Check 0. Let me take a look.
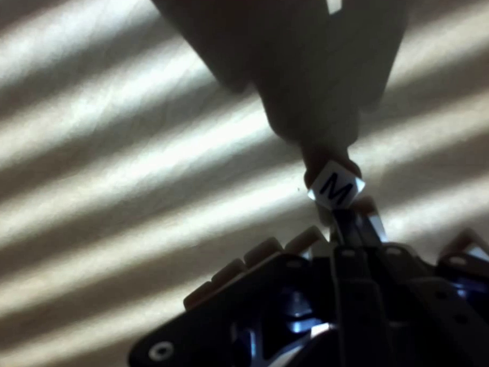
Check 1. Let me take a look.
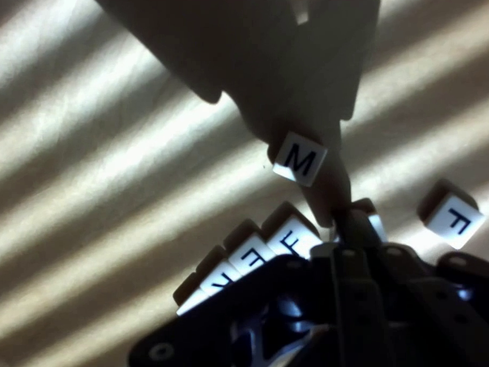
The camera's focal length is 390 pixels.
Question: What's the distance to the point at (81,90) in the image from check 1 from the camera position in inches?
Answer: It's 7.0 inches away.

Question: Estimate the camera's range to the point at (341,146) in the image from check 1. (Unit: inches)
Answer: About 6.5 inches.

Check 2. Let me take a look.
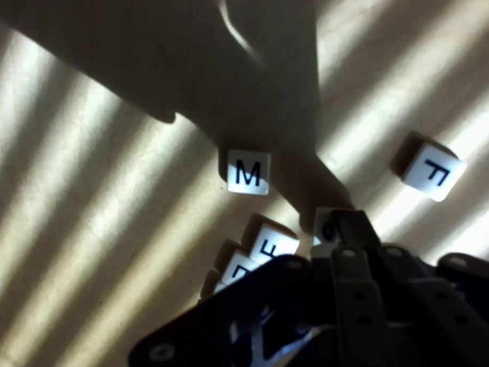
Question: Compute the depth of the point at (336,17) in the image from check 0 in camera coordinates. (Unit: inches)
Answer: It's roughly 6.1 inches from the lens.

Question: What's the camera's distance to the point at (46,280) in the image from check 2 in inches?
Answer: Maybe 8.7 inches.

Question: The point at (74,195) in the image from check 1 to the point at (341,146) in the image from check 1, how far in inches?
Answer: Just about 4.9 inches.

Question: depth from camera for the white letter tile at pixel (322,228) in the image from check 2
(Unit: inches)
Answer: Depth: 6.7 inches.

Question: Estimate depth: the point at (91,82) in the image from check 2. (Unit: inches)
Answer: 7.0 inches from the camera.

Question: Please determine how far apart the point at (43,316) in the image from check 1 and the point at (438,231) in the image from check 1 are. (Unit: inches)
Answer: Just about 7.7 inches.

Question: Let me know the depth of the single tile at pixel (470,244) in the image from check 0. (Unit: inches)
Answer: 6.5 inches.

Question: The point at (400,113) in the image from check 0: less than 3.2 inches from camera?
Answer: no

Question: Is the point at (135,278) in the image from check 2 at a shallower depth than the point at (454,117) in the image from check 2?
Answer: no

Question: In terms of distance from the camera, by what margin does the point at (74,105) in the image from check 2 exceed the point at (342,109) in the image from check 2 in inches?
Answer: Roughly 1.0 inches.

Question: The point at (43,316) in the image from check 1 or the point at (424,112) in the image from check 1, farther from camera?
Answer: The point at (43,316) in the image from check 1 is further.

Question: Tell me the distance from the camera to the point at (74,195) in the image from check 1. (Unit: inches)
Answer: Estimated at 7.5 inches.

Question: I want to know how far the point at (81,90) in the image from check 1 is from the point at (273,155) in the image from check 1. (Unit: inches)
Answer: It comes to 3.5 inches.

